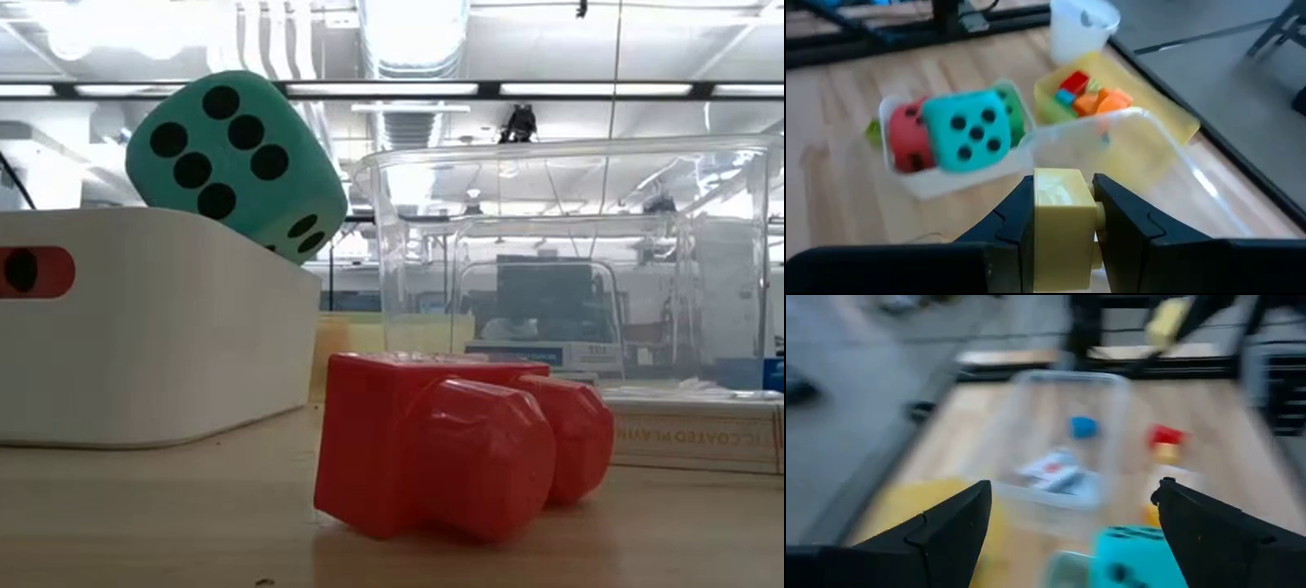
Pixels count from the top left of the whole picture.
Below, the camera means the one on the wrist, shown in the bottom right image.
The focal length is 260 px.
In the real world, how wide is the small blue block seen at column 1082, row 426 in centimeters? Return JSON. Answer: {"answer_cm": 6.1}
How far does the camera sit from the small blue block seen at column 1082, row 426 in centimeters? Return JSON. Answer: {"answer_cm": 53.5}
